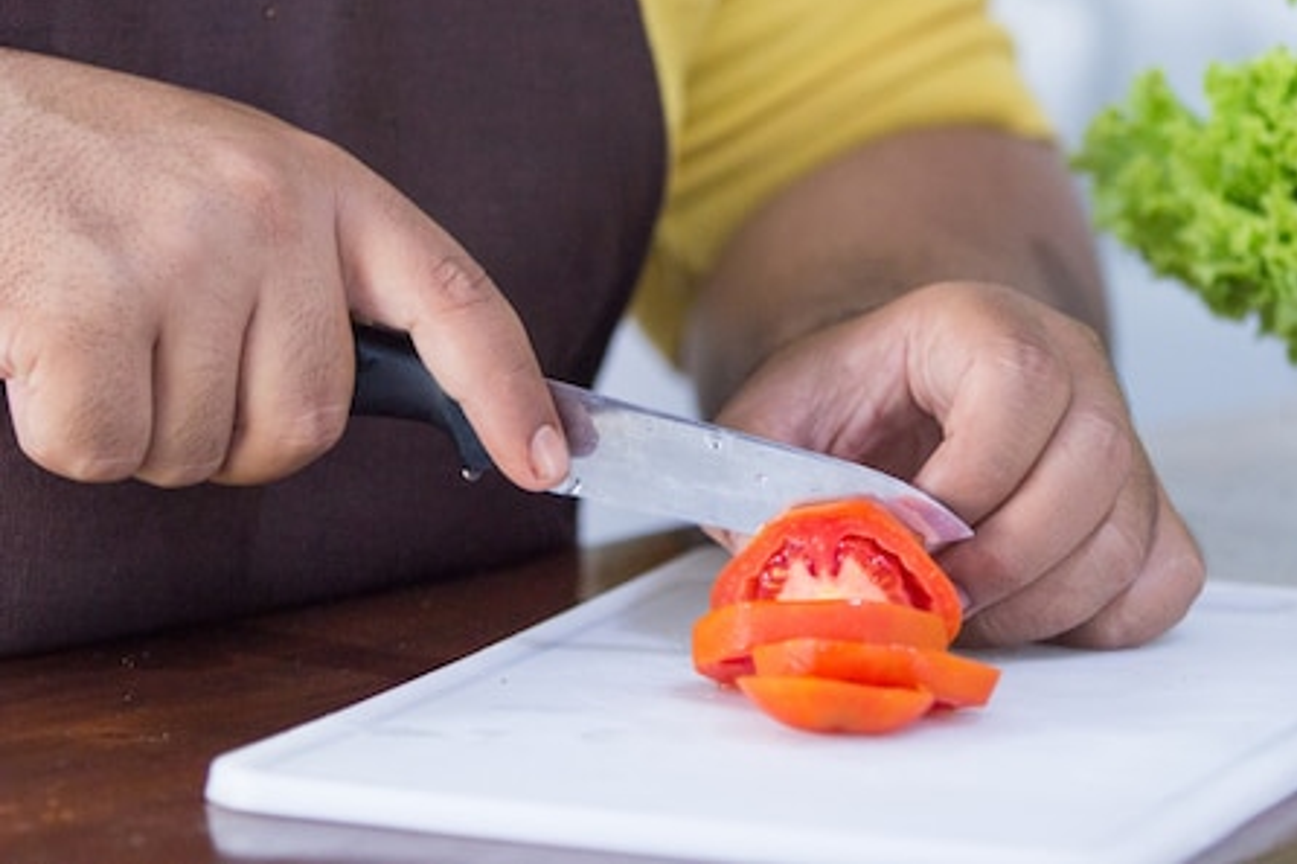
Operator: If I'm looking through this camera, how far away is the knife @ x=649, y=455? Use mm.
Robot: Around 1192 mm
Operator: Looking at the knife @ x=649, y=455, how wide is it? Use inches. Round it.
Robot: Around 1 in
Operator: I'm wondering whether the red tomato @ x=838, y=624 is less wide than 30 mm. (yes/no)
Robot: No
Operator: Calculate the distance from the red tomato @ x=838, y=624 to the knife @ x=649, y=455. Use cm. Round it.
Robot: Around 10 cm
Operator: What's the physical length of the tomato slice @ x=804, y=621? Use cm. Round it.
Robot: Around 6 cm
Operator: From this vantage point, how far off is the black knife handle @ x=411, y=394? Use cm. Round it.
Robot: Around 116 cm
